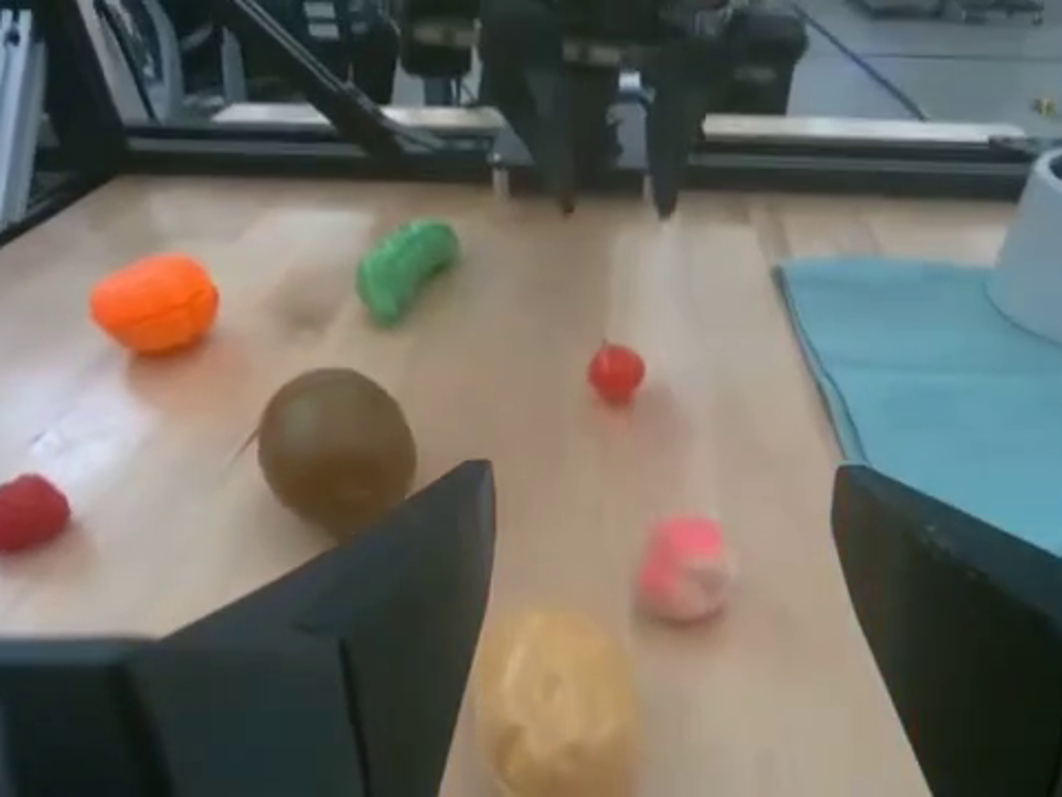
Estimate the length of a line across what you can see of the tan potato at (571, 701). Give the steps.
Physical size ≈ 4.0 cm
Endpoints: (476, 701), (636, 701)
Apparent size = 636 − 476 = 160 px
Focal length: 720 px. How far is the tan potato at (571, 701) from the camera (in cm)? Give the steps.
Depth = focal length × physical size ÷ apparent size = 720 × 4.0 ÷ 160 = 18.0 cm
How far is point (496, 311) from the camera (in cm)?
38.6
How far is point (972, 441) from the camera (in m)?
0.300
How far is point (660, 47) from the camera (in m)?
0.318
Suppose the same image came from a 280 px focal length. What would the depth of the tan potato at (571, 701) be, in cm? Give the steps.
Depth = focal length × physical size ÷ apparent size = 280 × 4.0 ÷ 160 = 7.0 cm
